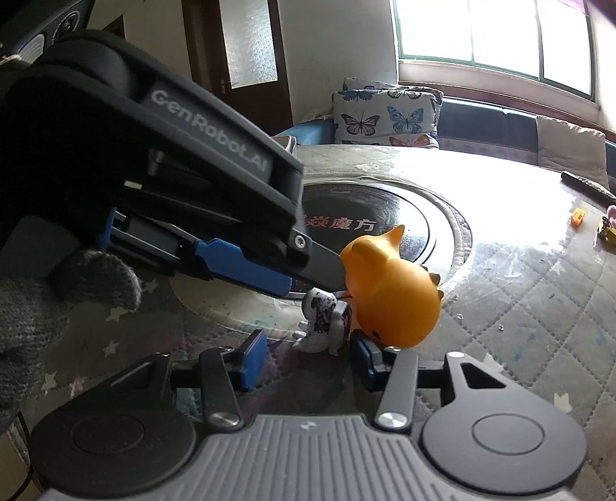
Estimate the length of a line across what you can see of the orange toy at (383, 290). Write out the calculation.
True span ≈ 5.3 cm
Edge pixels: (349, 297), (439, 279)
Span in pixels = √((439 - 349)² + (297 - 279)²) = 92 px
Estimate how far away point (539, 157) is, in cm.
130.0
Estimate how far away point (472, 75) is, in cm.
170.8
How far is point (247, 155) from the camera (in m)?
0.069
